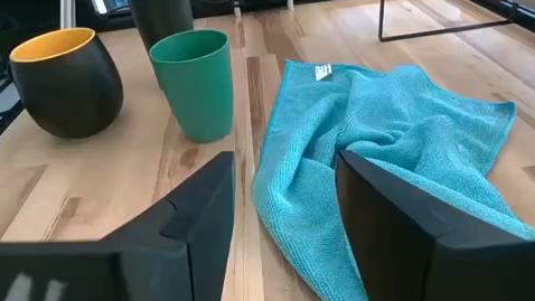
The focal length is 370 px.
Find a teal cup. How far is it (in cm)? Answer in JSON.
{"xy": [189, 73], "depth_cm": 33.2}
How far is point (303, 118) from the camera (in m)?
0.368
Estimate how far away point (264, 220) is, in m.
0.276
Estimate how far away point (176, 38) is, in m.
0.382
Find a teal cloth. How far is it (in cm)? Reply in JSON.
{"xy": [429, 132], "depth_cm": 29.8}
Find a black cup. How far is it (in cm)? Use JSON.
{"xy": [67, 81], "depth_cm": 37.2}
